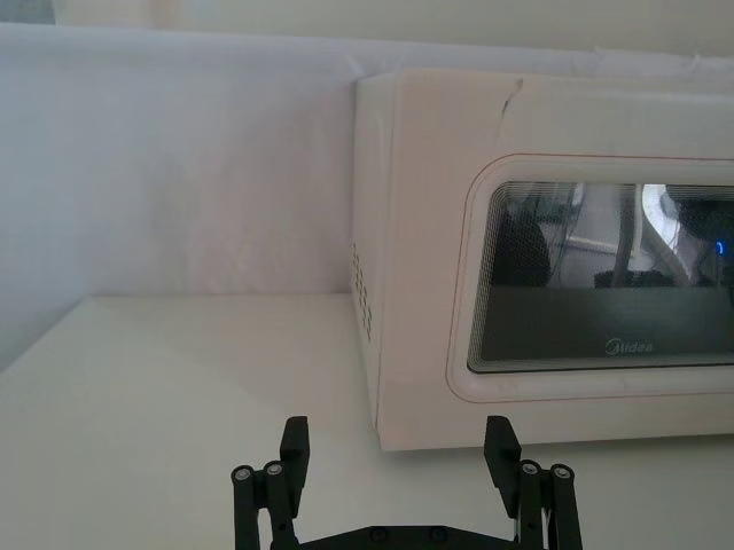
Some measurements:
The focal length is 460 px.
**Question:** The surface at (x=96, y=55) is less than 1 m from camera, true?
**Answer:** Yes.

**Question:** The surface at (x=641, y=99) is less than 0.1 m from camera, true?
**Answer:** No.

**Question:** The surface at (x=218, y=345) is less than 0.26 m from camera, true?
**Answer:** No.

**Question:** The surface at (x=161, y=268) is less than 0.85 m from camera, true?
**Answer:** Yes.

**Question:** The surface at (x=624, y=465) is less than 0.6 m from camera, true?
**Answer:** Yes.

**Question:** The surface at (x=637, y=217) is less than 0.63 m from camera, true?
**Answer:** Yes.

